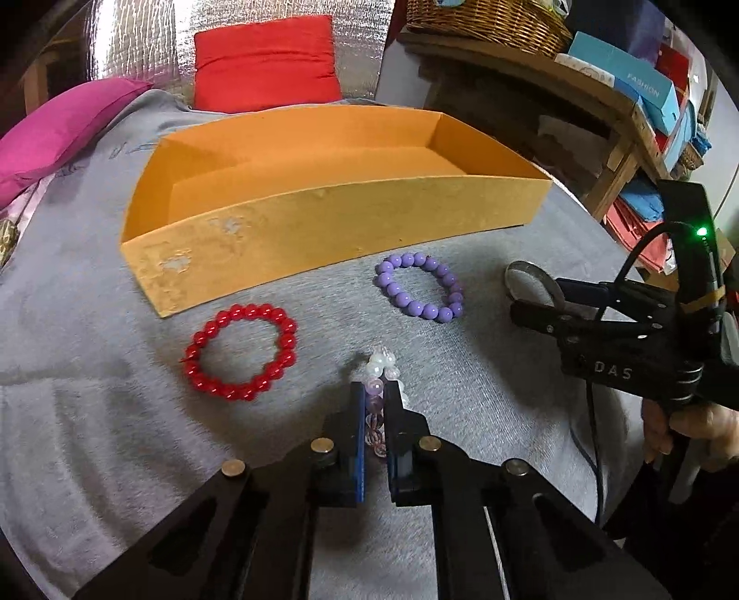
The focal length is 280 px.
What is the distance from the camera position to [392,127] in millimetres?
311

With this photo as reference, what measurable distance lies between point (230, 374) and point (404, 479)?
0.109 meters

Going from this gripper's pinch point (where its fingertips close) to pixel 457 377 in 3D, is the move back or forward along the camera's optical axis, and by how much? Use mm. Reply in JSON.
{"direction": "forward", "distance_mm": 20}

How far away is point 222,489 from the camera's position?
0.175 feet

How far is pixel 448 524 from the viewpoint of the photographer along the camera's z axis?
4.4 centimetres

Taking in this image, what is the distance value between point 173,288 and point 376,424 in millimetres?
132

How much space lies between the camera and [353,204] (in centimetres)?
15.4

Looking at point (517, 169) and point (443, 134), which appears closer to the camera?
point (517, 169)

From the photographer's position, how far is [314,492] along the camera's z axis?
0.059 meters

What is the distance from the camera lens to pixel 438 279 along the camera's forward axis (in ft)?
0.635

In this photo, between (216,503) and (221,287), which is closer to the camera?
(216,503)

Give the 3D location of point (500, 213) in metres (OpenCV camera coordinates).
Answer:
(0.122, -0.096, 0.231)

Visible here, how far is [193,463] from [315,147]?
0.332m

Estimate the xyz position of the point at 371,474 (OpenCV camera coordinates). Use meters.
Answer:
(0.001, 0.072, 0.115)

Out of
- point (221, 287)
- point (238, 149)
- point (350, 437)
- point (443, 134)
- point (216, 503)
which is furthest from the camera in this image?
point (443, 134)

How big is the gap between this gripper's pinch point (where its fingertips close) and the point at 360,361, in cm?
2.2

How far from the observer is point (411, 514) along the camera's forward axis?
106mm

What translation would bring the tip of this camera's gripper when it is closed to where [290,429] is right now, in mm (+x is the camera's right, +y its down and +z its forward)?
(-37, 19, -7)

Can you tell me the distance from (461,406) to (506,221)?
19.9 centimetres

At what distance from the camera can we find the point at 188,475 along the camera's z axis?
9.9 centimetres

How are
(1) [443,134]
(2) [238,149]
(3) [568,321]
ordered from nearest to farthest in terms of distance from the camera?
(3) [568,321] < (2) [238,149] < (1) [443,134]

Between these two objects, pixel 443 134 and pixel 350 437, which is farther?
pixel 443 134

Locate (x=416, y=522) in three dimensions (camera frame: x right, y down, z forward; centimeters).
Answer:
(2.2, 9.5, 10.4)

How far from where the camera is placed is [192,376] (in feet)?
0.412

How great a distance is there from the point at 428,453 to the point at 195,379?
0.120 m

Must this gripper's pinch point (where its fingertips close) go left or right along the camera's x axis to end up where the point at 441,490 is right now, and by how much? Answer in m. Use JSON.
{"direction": "right", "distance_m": 0.017}

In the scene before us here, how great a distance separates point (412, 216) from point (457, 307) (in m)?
0.070
